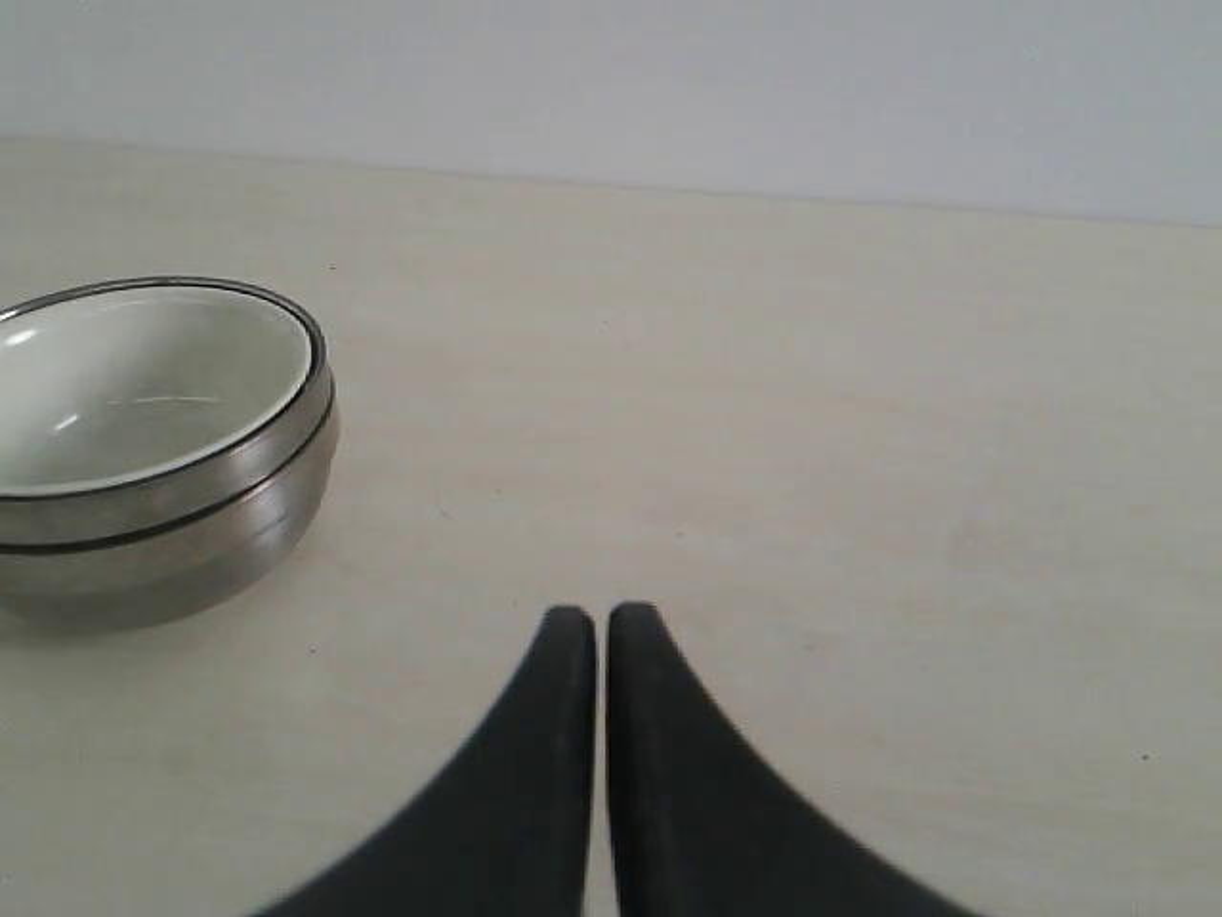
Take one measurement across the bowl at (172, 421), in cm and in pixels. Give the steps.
Real size: about 13.1 cm
Edge pixels: (168, 277), (168, 616)
Apparent size = 616 - 277 = 339 px
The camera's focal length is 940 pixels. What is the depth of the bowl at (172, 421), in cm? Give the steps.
Depth = focal length * real size / apparent size = 940 * 13.1 / 339 = 36.3 cm
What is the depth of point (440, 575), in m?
0.363
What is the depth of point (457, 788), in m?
0.075
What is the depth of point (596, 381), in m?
0.473
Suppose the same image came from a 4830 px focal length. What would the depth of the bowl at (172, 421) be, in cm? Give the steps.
Depth = focal length * real size / apparent size = 4830 * 13.1 / 339 = 186.6 cm
